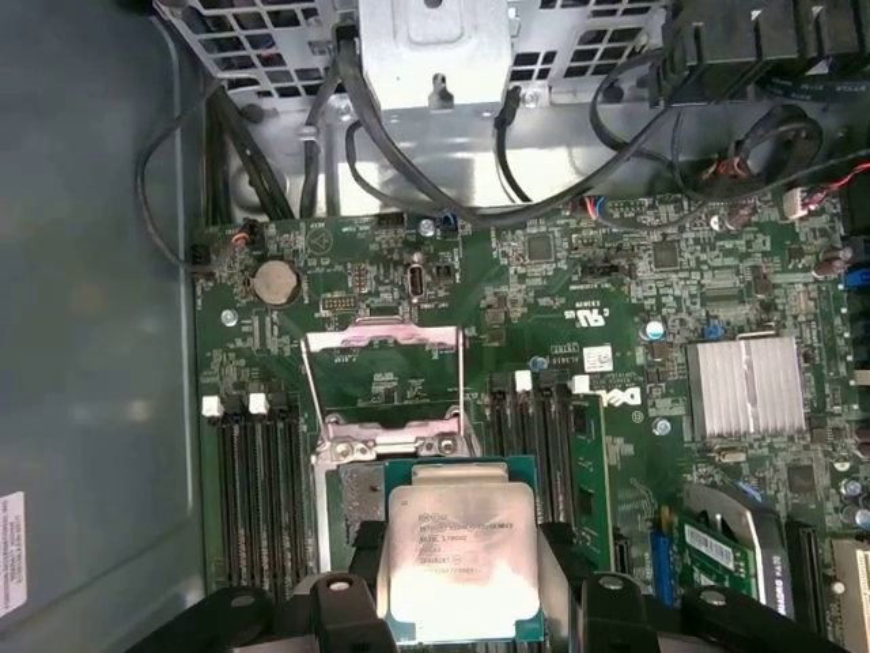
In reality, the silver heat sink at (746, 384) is 47 mm wide.
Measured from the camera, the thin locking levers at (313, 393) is 234 mm away.
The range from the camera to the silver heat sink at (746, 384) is 235 mm.
